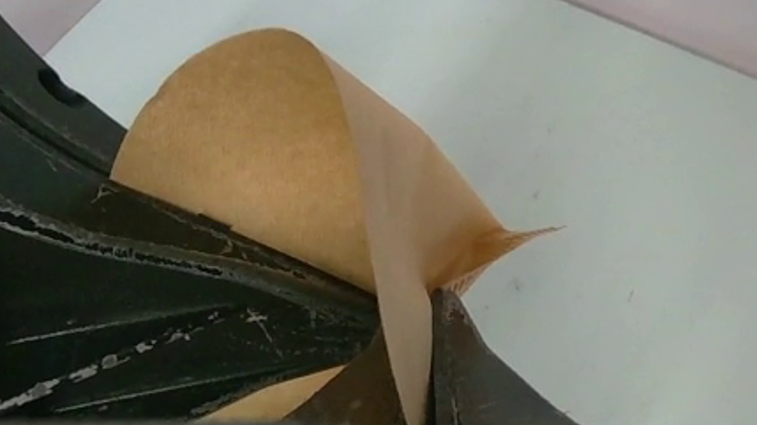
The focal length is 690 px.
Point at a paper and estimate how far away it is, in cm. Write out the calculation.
Location: (260, 138)
Opposite edges: (173, 75), (429, 291)
Size in pixels = √((429 − 173)² + (291 − 75)²) = 335 px
Actual size ≈ 6.1 cm
Depth = focal length × actual size / size in pixels = 690 × 6.1 / 335 = 12.6 cm
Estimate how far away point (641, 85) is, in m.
0.607
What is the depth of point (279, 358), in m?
0.140
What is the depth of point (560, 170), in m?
0.581
